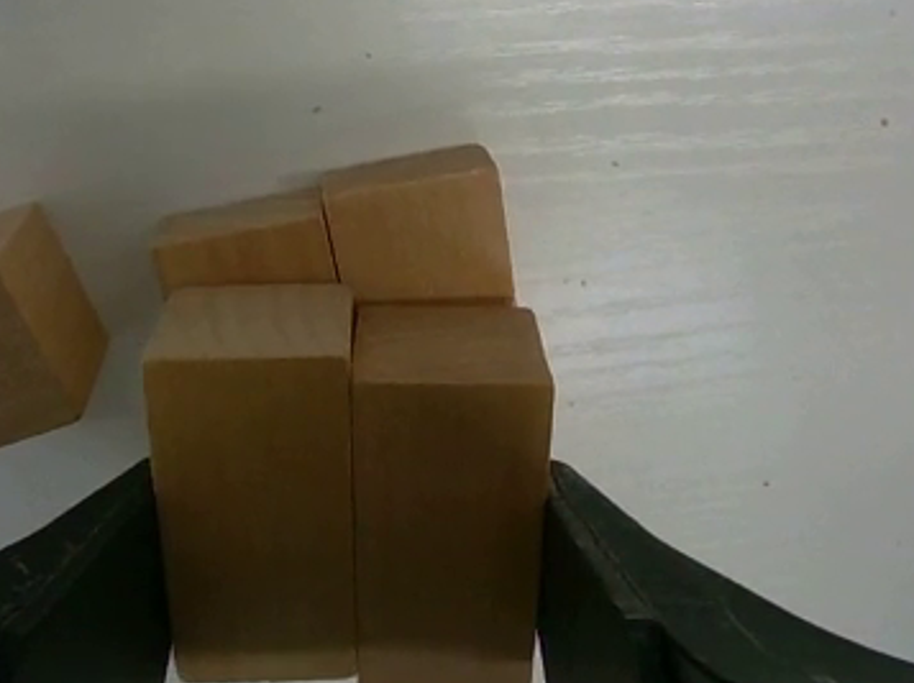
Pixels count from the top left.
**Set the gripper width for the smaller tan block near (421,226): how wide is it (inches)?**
about 0.9 inches

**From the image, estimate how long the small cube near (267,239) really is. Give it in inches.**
about 0.9 inches

